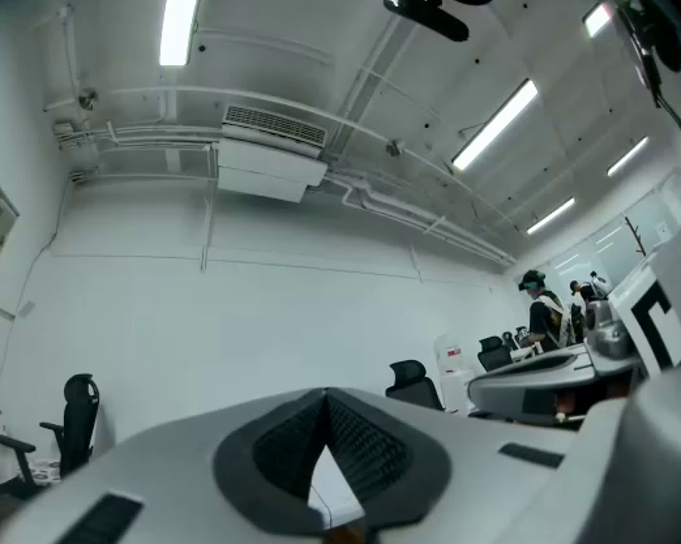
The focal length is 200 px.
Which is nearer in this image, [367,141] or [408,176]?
[367,141]

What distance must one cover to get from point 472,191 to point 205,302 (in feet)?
10.994

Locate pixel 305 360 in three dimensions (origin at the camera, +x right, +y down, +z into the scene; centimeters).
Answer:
(-27.0, 70.4, 144.6)

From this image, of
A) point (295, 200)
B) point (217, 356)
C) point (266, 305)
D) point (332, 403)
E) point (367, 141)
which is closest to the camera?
point (332, 403)

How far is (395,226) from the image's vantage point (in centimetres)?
302.2

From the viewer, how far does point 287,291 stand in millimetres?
1667

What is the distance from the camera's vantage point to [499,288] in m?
4.227

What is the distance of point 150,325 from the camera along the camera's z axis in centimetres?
101.3

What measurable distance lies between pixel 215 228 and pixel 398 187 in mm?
2232

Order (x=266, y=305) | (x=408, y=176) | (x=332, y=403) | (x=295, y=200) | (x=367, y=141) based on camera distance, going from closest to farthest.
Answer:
1. (x=332, y=403)
2. (x=266, y=305)
3. (x=295, y=200)
4. (x=367, y=141)
5. (x=408, y=176)

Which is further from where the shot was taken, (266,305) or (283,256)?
(283,256)

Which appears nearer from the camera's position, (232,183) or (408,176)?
(232,183)

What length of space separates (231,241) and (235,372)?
1.143 meters

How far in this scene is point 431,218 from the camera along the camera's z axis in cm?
249.7

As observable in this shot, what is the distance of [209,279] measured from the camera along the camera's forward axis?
1.387 metres

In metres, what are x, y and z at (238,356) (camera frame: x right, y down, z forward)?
(-0.736, 0.604, 1.225)

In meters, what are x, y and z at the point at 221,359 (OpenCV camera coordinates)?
(-0.841, 0.607, 1.160)

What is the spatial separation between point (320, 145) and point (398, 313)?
1.855 metres

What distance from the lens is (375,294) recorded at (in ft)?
6.991

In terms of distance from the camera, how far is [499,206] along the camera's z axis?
11.976 feet

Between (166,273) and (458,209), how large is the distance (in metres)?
4.611

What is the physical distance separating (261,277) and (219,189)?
46.20 inches

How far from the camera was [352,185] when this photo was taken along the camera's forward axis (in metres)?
1.984
